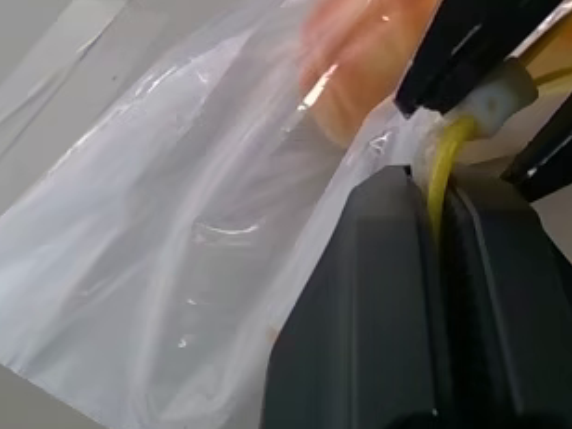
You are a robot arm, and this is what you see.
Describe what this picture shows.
A close-up of dark gripper jaws beside a translucent plastic bag, with a yellow strip and a small white piece near the jaw tips and a blurry orange-pink shape behind the plastic.
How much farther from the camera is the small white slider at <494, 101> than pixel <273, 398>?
34 millimeters
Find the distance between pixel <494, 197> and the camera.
78 millimeters
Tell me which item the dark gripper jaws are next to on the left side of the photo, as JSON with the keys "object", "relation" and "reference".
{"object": "dark gripper jaws", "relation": "next to", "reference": "clear plastic bag"}
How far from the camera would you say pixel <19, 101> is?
298 millimeters
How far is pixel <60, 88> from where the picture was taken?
293 millimeters
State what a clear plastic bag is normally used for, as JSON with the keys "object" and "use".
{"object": "clear plastic bag", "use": "holding and protecting items while keeping them visible"}
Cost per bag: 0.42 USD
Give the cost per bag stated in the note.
0.42 USD
